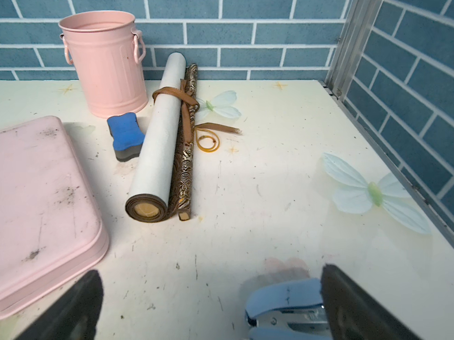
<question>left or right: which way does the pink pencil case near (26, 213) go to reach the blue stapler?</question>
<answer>right</answer>
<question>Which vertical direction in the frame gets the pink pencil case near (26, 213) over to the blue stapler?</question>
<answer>down</answer>
